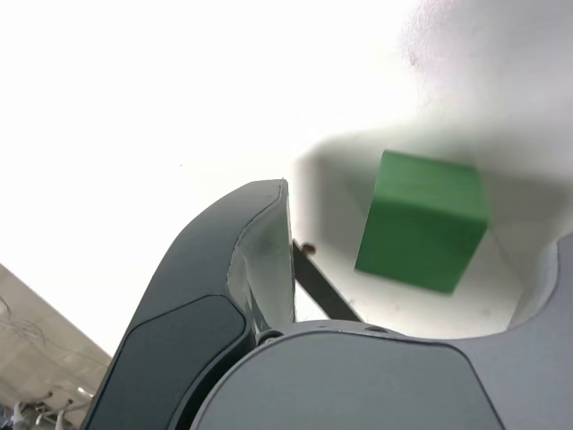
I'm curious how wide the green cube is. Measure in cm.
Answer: 4 cm
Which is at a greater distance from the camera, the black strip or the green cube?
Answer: the black strip
